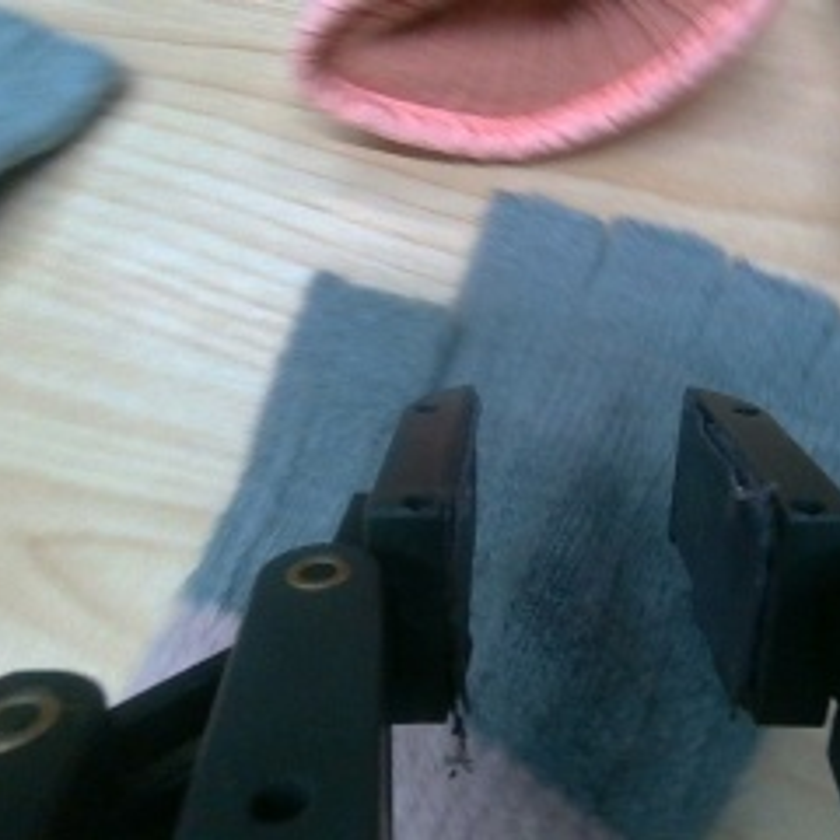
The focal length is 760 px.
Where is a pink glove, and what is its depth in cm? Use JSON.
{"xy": [495, 78], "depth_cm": 15.3}
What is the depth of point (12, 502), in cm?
14.1
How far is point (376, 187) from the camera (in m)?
0.168
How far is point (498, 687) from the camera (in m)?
0.099
